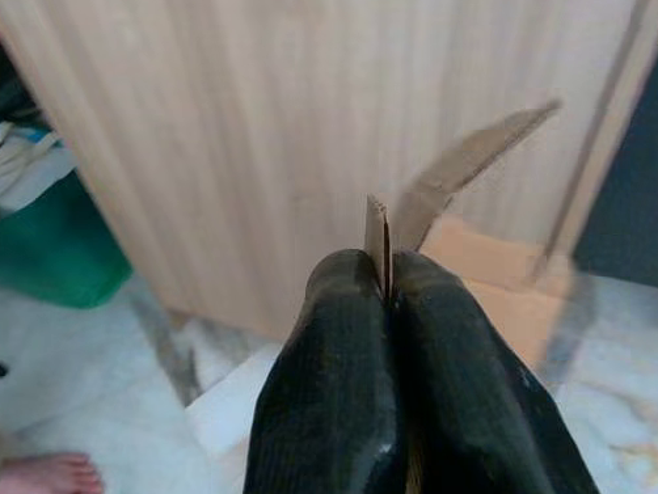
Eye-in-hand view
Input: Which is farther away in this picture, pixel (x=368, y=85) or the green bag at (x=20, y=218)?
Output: the green bag at (x=20, y=218)
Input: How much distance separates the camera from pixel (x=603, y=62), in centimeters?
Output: 35.2 centimeters
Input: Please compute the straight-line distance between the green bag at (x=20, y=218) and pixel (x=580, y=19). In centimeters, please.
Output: 85.0 centimeters
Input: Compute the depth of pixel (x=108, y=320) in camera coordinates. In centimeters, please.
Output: 98.6 centimeters
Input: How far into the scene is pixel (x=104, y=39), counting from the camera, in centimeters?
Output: 49.0 centimeters
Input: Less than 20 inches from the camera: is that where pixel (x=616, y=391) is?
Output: no
